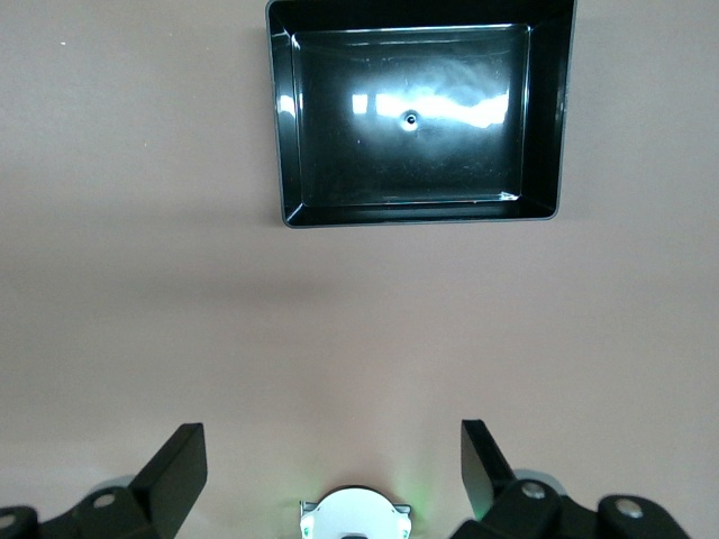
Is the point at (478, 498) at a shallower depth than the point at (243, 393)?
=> yes
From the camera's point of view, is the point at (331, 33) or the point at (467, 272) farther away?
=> the point at (467, 272)
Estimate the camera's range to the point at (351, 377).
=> approximately 673 mm
